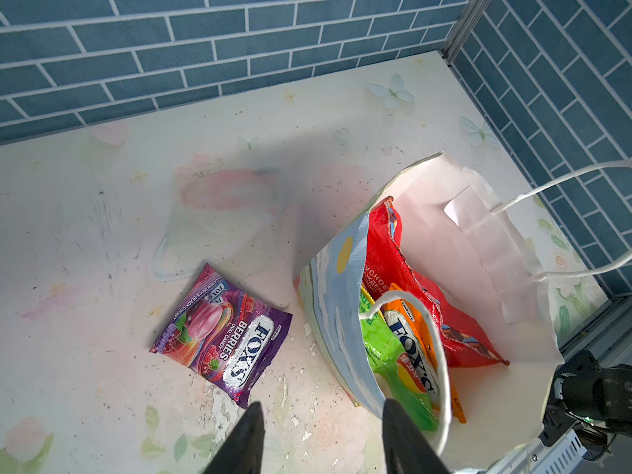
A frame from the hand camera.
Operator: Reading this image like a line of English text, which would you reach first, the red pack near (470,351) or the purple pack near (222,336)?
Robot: the purple pack
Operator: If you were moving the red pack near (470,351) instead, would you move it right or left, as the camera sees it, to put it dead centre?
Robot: left
